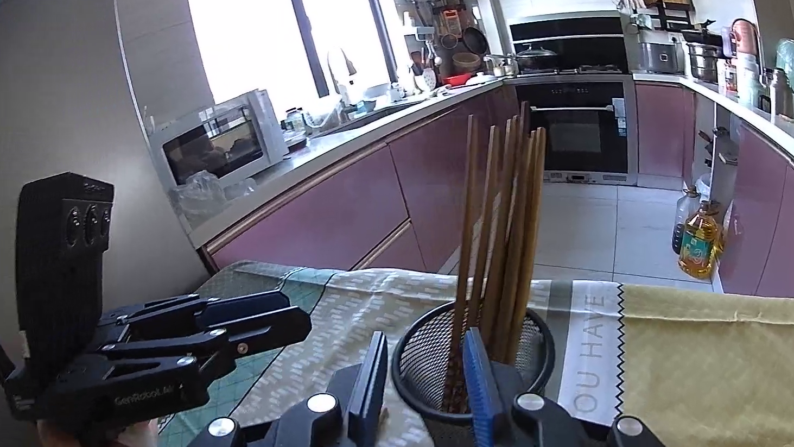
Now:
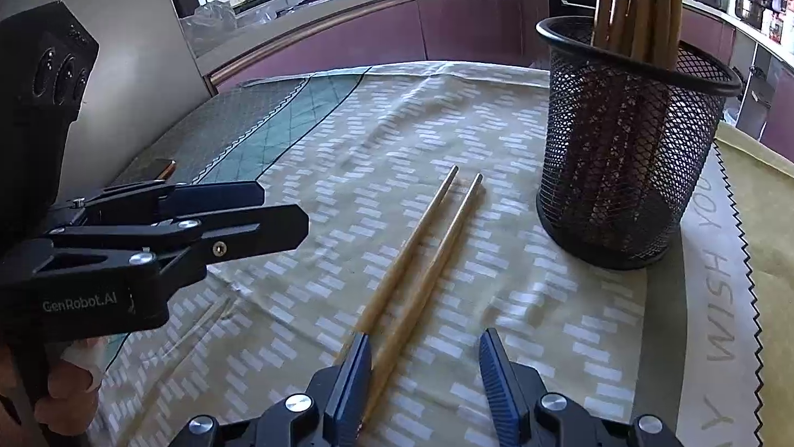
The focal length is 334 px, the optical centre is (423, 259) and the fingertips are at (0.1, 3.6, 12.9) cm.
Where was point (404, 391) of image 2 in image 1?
out of view
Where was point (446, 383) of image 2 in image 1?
out of view
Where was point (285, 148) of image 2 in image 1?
[268, 361]
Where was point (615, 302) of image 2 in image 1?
out of view
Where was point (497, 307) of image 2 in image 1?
out of view
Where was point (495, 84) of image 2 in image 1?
[424, 301]
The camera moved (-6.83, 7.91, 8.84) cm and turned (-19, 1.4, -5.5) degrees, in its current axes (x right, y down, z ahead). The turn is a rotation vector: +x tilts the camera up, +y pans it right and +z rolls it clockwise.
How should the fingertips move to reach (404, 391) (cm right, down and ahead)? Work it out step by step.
Match in image 1: out of view, so can't triangulate
Estimated depth ≈ 12.0 cm
Right of the camera ≈ -0.7 cm
Down from the camera ≈ 5.0 cm
Offset = (right, down, depth) - fingertips = (-0.7, 5.0, 12.0) - (0.1, 3.6, 12.9) = (-0.8, 1.4, -0.9) cm
Between the fingers? maybe
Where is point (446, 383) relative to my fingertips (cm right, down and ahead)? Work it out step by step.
Match in image 1: out of view, so can't triangulate
Estimated depth ≈ 12.0 cm
Right of the camera ≈ 0.9 cm
Down from the camera ≈ 4.7 cm
Offset = (right, down, depth) - fingertips = (0.9, 4.7, 12.0) - (0.1, 3.6, 12.9) = (0.8, 1.1, -0.9) cm
Between the fingers? yes
